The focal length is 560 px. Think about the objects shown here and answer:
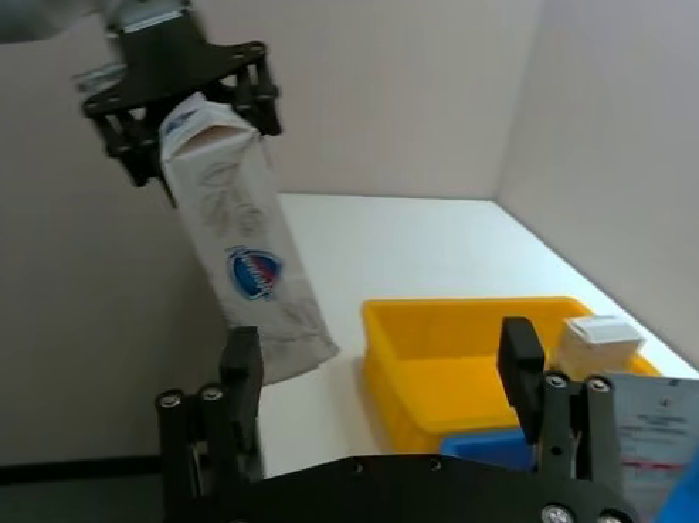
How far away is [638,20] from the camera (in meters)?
0.700

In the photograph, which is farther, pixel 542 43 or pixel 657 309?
pixel 542 43

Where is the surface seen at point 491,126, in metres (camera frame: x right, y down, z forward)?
(0.251, -0.239, 0.986)

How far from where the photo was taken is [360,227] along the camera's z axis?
904 millimetres

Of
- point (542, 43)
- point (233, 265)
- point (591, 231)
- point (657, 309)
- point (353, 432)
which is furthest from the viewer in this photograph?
point (542, 43)

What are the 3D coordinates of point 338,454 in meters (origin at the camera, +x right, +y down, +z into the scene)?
(-0.009, 0.162, 0.464)

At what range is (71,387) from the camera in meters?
1.055

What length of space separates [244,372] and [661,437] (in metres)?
0.232

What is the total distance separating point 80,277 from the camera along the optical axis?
95.1 cm

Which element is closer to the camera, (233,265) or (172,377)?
(233,265)

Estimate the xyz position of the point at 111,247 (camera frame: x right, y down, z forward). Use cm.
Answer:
(-39.6, -2.3, 93.6)

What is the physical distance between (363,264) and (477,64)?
0.411 m

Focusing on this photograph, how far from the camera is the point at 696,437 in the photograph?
0.277 meters

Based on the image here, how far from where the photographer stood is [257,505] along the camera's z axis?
11.2 centimetres

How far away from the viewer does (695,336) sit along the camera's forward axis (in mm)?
631

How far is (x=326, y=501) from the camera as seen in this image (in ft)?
0.367

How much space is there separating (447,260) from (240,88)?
589 millimetres

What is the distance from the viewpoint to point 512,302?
1.804 ft

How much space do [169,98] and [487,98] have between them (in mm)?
800

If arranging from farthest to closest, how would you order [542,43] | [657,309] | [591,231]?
[542,43] > [591,231] > [657,309]

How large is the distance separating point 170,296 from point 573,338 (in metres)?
0.739

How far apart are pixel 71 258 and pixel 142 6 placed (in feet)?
2.390

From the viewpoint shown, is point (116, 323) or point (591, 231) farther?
point (116, 323)
